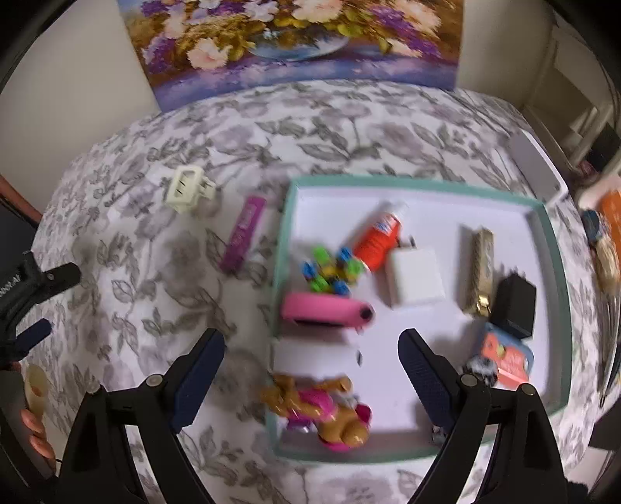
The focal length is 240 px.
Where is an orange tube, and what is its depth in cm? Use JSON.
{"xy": [380, 237], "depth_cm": 18.3}
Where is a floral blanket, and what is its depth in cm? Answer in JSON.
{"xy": [151, 289], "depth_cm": 21.6}
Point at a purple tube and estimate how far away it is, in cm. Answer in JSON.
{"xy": [240, 239], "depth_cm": 21.1}
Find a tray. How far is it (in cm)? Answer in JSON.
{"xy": [328, 210], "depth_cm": 21.9}
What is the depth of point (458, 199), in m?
0.200
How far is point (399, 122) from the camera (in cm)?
25.8
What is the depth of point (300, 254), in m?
0.207
